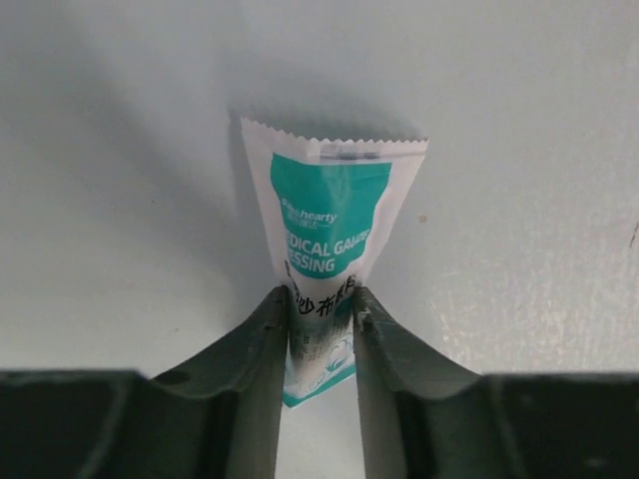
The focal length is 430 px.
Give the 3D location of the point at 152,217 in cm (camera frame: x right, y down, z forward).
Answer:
(-5.0, -0.7, 13.0)

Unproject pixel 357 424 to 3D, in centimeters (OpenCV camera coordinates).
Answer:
(1.8, 8.7, 20.1)

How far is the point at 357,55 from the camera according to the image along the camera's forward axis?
0.101 metres

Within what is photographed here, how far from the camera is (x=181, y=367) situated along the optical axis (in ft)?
0.256

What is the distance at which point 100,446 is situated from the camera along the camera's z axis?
0.031 metres

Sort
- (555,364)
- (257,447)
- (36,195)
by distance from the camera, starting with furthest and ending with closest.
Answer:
1. (555,364)
2. (36,195)
3. (257,447)

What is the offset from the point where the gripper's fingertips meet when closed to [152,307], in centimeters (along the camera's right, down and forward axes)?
(-6.0, 0.5, 0.4)

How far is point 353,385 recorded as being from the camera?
182mm

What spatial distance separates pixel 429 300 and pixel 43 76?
13.1cm

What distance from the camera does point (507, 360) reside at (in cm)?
17.2

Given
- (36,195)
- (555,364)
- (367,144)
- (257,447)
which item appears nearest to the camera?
(257,447)

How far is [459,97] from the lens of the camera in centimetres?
10.7

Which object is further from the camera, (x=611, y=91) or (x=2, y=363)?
(x=2, y=363)

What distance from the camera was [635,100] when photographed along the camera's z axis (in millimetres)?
107

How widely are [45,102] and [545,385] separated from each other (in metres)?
0.124

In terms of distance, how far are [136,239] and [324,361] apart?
73 millimetres

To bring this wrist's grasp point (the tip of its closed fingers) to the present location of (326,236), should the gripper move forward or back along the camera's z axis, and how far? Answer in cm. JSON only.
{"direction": "back", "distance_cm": 3.5}

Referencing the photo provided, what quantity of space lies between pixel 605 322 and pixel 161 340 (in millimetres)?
168

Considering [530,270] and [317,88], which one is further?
[530,270]

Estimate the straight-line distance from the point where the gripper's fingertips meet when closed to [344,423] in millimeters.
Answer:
85

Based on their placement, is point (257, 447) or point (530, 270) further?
point (530, 270)

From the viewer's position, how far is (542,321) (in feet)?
0.516

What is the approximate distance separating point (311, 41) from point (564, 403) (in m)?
0.092

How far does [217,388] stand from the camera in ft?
0.206

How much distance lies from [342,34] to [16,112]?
0.280ft

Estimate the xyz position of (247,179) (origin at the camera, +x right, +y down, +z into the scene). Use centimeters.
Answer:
(-2.0, -1.7, 12.2)

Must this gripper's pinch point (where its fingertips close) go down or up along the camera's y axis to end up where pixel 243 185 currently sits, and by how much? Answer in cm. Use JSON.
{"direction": "up", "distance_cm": 3.5}
